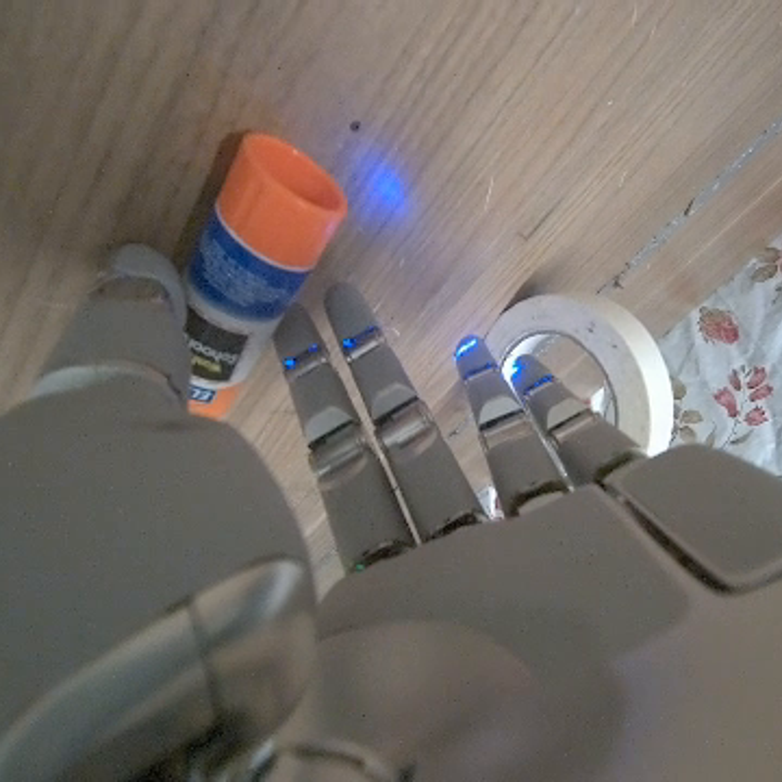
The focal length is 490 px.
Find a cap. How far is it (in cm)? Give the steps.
Location: (279, 203)
Endpoints: (250, 248), (305, 157)
Span in pixels = √((305 - 250)² + (248 - 157)²) = 106 px
Physical span ≈ 2.6 cm
Depth = focal length · physical span / span in pixels = 490 · 2.6 / 106 = 12.0 cm
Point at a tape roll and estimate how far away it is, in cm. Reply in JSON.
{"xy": [583, 318], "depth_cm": 23.7}
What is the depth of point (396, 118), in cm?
13.9
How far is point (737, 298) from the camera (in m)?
0.516
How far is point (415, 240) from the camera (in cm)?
18.5
